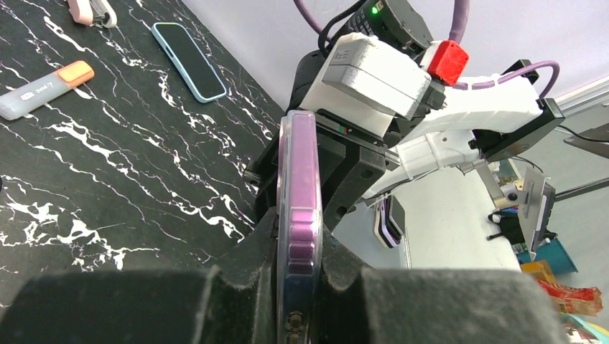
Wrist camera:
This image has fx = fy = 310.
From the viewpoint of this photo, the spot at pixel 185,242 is 40.3cm away.
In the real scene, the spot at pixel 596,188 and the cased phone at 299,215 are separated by 316.1cm, point to point.
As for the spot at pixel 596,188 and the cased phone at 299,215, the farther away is the spot at pixel 596,188.
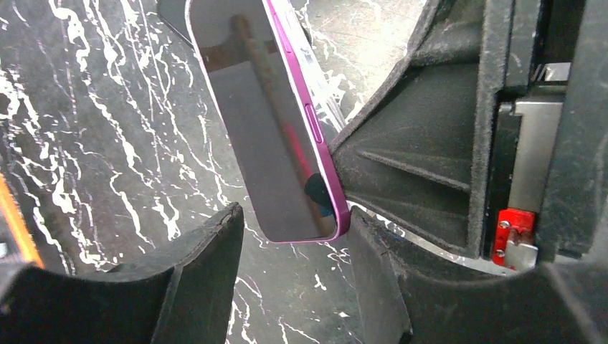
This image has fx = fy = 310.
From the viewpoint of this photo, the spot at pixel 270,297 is 29.8cm away.
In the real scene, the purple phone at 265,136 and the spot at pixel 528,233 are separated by 10.8cm, point to point.
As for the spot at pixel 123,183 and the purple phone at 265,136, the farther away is the spot at pixel 123,183.
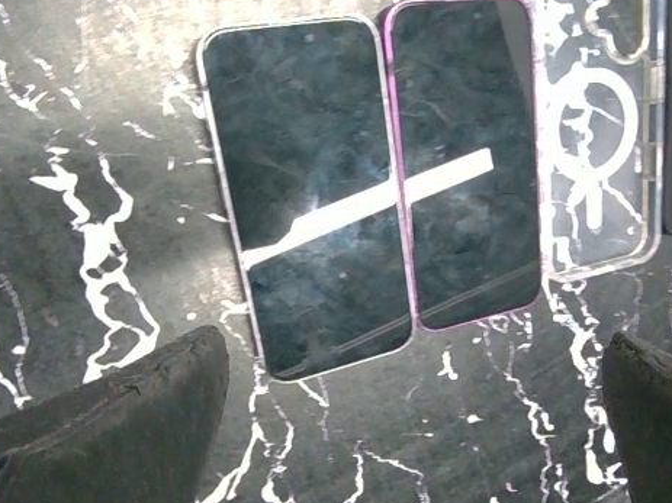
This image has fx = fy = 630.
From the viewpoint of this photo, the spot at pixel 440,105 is 26.8cm away.
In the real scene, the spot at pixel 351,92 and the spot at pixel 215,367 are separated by 14.7cm, point to point.
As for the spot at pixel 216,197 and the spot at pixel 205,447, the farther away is the spot at pixel 216,197.
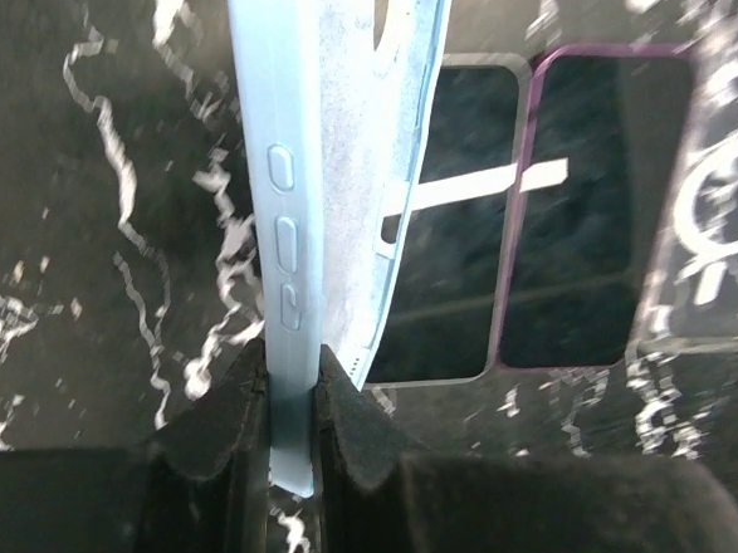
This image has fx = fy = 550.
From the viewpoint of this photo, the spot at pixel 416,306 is 25.8cm away.
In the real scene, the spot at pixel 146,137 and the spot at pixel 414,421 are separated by 18.7cm, point to point.
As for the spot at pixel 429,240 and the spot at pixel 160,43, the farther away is the spot at pixel 429,240.
